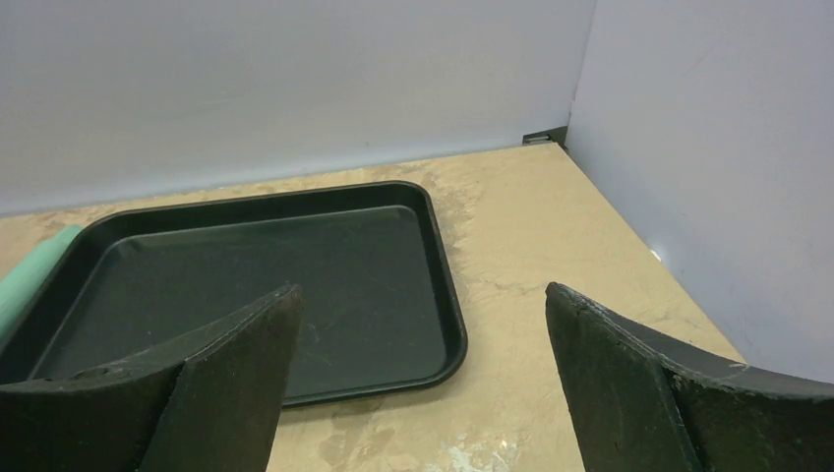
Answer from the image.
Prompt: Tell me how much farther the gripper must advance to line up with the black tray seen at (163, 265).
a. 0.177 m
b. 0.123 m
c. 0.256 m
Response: a

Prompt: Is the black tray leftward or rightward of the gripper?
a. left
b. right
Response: a

